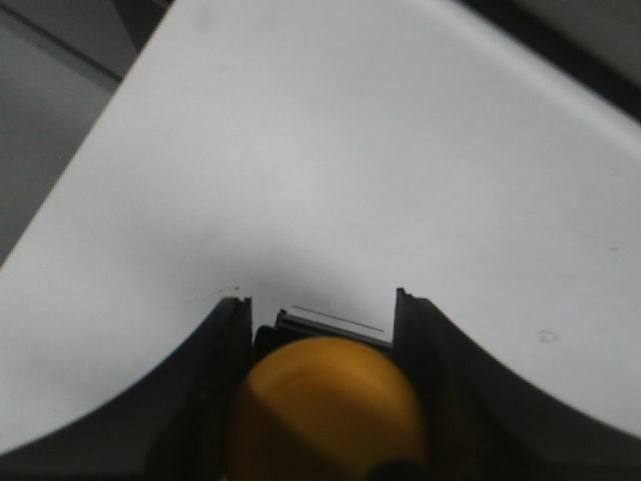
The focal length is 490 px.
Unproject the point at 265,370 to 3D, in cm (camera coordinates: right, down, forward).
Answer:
(-1.2, 3.2, 10.3)

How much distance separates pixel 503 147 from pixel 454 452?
7.48 inches

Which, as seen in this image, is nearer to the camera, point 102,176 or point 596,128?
point 102,176

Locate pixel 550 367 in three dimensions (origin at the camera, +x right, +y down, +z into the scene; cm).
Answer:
(11.0, 7.1, 23.7)

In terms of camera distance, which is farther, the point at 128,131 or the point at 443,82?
the point at 443,82

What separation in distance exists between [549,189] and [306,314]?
0.135 metres

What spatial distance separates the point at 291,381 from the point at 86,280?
148 mm

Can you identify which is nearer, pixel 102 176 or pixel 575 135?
pixel 102 176

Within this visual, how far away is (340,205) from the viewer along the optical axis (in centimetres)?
23.1

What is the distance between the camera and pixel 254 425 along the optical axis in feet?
0.320

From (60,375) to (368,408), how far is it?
0.166 m

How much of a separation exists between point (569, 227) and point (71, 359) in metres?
0.238

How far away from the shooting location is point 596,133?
9.94 inches

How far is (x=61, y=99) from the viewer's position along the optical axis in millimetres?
976

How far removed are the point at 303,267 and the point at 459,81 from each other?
0.394 feet

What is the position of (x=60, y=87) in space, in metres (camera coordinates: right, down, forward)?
(-0.514, -0.257, 0.977)

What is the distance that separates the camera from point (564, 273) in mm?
243

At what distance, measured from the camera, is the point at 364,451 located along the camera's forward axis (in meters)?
0.093

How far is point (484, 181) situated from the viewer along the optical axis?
242 mm

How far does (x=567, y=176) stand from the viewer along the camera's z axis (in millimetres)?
248

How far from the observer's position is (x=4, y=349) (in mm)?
206
